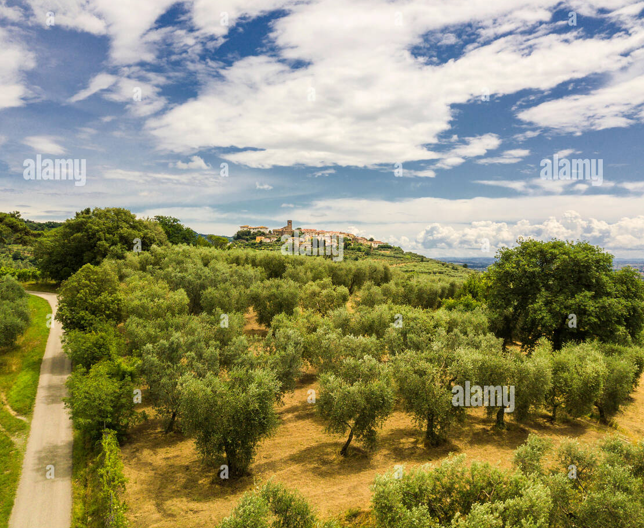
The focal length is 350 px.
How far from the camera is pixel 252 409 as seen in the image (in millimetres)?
21708

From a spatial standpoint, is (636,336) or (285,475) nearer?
(285,475)

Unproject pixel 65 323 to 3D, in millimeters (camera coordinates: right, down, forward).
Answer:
(-30154, 7028, 39972)

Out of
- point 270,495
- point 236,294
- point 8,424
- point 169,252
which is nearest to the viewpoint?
point 270,495

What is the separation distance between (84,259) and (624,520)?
280ft

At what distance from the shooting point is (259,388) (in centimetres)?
2245

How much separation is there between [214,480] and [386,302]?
41.1 meters

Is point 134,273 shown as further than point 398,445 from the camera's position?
Yes

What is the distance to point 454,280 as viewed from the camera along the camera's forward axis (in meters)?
74.5

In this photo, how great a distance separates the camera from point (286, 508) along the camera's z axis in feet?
47.9

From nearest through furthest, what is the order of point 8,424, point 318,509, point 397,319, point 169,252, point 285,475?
point 318,509 → point 285,475 → point 8,424 → point 397,319 → point 169,252

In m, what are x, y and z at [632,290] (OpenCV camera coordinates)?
(35.85, 3.12, 41.45)

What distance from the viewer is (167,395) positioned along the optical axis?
28.0m

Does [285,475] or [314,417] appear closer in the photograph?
[285,475]

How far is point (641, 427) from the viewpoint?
102 ft

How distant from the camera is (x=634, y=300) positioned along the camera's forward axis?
40.9 meters

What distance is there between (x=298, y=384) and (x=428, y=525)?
26945 millimetres

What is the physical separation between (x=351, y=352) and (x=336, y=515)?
15147 millimetres

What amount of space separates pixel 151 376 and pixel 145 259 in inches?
1873

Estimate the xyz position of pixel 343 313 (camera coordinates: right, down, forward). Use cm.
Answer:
(259, 634, 4366)

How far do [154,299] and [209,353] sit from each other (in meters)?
17.9

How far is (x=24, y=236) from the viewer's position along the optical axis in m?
73.7

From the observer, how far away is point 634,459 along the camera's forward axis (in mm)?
17136
